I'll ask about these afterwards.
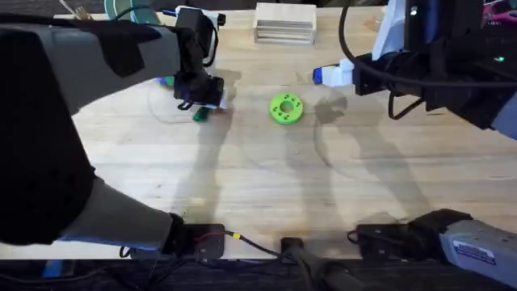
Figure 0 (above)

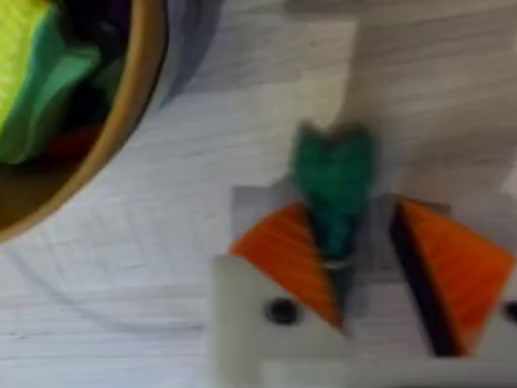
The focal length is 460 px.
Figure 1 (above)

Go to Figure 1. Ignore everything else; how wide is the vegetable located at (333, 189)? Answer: 2.9 centimetres
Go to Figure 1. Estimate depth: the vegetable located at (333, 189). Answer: 19.1 centimetres
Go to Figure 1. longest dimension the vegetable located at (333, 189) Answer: 5.7 centimetres
